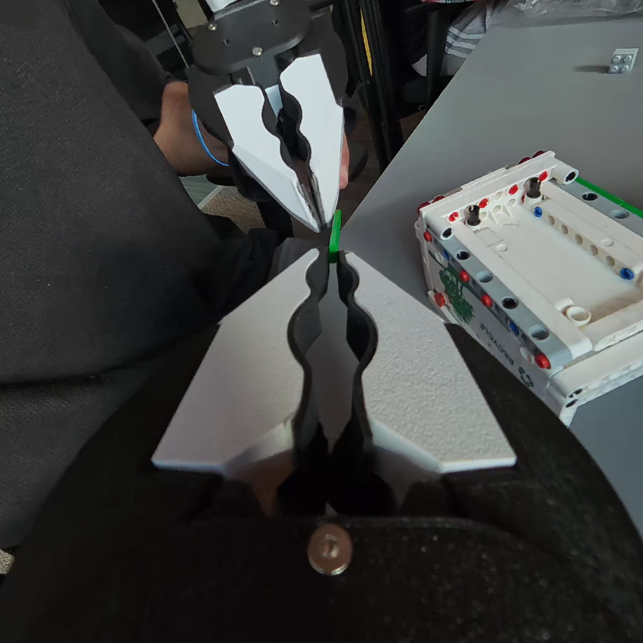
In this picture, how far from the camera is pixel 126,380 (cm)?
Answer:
approximately 30.0 centimeters
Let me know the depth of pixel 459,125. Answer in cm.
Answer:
approximately 32.8 centimeters
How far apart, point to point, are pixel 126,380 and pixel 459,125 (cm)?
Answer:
approximately 36.2 centimeters
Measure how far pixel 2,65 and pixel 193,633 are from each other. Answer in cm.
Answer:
approximately 29.1 centimeters
